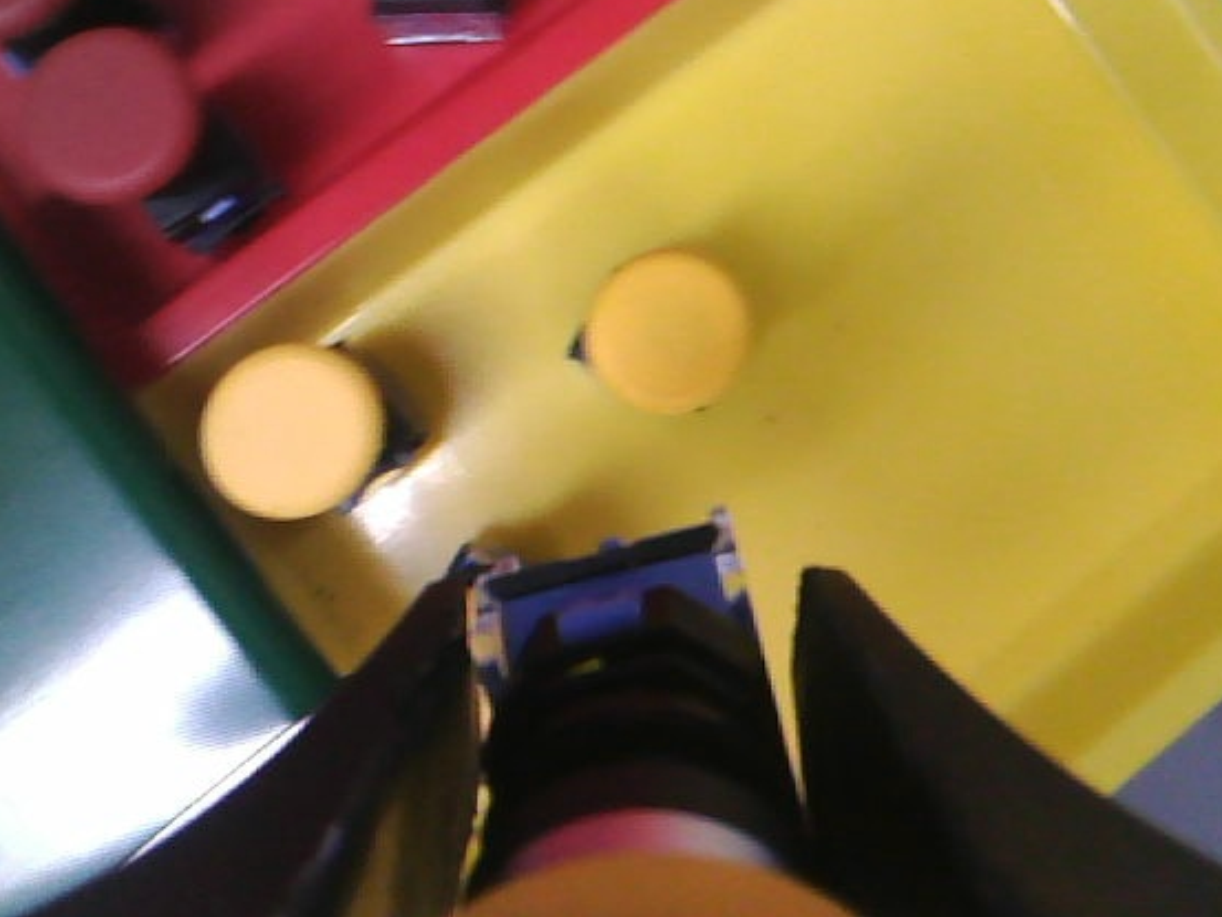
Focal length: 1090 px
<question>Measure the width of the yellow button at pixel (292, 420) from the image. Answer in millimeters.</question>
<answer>Around 39 millimeters, I'd say.</answer>
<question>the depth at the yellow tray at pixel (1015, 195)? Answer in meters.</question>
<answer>0.334 meters or so.</answer>
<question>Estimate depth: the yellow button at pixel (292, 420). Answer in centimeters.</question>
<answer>It's 24.1 centimeters away.</answer>
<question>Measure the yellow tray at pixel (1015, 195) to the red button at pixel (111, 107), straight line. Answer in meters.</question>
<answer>I'd say 0.250 meters.</answer>
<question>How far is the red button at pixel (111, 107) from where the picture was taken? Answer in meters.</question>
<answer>I'd estimate 0.240 meters.</answer>
